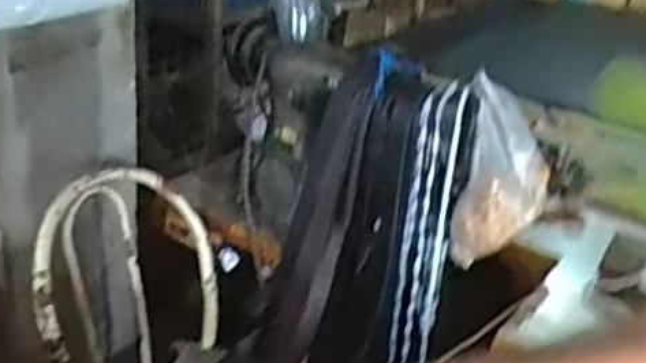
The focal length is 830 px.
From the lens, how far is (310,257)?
151.2cm

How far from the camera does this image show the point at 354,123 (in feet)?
4.56

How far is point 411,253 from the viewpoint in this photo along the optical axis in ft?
4.75

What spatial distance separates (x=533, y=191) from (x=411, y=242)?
22.8 cm

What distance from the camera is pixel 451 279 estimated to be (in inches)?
59.15

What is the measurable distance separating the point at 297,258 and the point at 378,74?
1.203ft

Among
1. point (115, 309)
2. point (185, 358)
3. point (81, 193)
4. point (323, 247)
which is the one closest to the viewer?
point (185, 358)

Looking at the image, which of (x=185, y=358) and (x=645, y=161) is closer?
(x=185, y=358)

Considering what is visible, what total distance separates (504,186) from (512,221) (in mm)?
67

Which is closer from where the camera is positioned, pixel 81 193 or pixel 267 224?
pixel 81 193

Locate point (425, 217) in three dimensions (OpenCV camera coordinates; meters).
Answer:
(0.175, 0.062, 1.418)

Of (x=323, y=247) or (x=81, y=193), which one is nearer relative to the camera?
(x=81, y=193)

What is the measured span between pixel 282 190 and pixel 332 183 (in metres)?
0.19

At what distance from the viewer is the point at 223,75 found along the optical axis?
6.912 ft

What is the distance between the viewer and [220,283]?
1.66m

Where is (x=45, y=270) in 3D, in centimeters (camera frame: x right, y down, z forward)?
(-42.3, 13.7, 127.1)

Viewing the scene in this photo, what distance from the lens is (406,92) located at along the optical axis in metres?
1.41

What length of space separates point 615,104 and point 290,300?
742mm

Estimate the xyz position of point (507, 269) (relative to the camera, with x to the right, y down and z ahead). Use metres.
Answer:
(0.342, 0.163, 1.535)

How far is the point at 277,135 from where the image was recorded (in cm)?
157.1

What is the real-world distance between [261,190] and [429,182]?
36.8 cm

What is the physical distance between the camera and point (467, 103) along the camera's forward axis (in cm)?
131.6

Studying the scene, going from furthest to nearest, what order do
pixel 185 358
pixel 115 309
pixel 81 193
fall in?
pixel 115 309
pixel 81 193
pixel 185 358
